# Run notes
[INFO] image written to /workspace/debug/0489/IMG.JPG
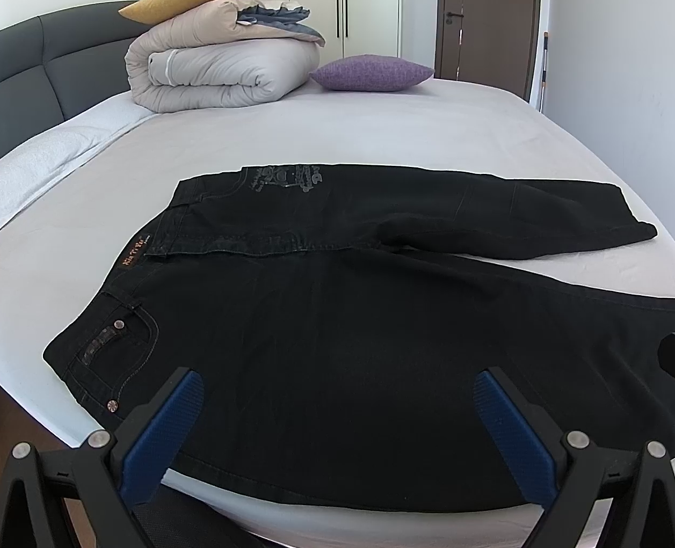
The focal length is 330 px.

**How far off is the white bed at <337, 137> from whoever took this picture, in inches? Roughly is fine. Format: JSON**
{"result_in": 26}

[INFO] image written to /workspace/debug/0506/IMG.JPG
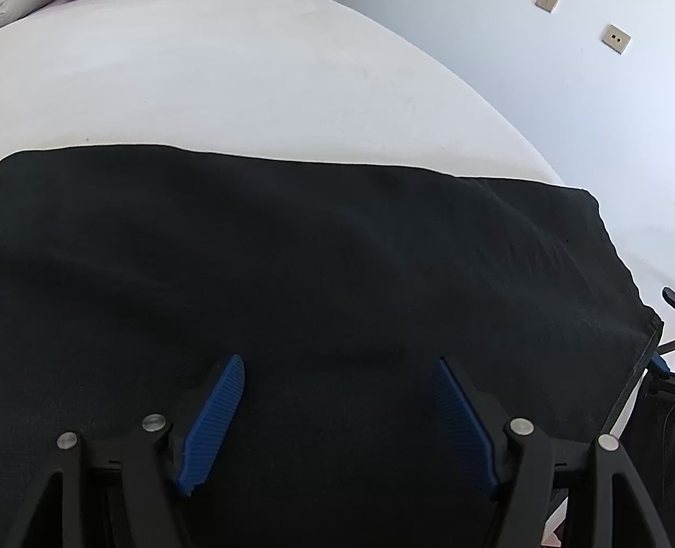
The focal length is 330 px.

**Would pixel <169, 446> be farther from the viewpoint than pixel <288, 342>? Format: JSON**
{"result": false}

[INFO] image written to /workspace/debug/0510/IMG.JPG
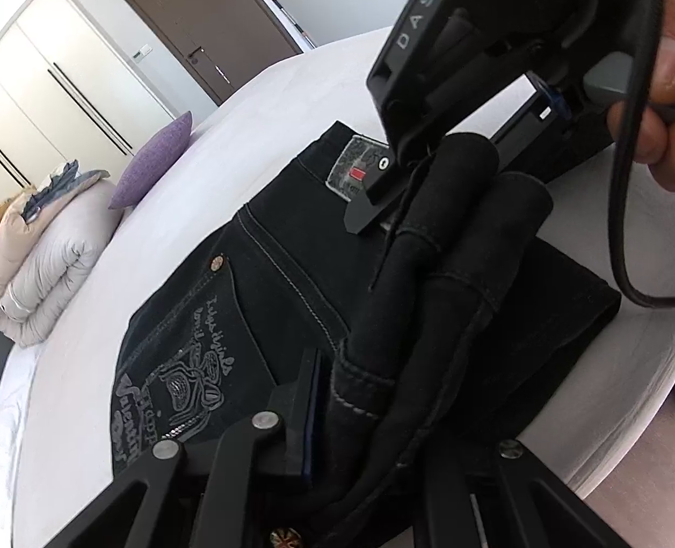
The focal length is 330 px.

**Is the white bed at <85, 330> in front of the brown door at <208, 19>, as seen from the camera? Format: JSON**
{"result": true}

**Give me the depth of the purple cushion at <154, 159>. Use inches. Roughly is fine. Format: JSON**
{"result_in": 37}

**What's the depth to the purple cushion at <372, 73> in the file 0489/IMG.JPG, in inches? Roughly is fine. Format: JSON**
{"result_in": 38}

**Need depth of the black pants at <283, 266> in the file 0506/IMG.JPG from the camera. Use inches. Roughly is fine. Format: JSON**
{"result_in": 6}

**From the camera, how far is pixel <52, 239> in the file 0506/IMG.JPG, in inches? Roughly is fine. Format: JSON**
{"result_in": 5}

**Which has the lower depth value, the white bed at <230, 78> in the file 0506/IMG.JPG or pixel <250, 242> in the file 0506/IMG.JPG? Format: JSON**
{"result": "pixel <250, 242> in the file 0506/IMG.JPG"}

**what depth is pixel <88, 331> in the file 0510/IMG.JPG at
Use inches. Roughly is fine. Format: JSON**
{"result_in": 19}

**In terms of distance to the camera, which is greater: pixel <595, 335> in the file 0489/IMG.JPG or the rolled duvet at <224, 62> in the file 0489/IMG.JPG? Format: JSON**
{"result": "rolled duvet at <224, 62> in the file 0489/IMG.JPG"}

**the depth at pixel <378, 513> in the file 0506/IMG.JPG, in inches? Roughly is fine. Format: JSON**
{"result_in": 4}

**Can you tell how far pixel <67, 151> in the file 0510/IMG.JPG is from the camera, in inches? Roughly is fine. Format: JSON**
{"result_in": 68}

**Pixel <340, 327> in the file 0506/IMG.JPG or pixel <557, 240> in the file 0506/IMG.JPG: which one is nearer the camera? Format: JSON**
{"result": "pixel <340, 327> in the file 0506/IMG.JPG"}

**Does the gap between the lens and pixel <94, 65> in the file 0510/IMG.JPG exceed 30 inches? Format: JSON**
{"result": true}

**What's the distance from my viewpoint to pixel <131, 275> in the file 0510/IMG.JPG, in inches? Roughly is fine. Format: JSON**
{"result_in": 19}

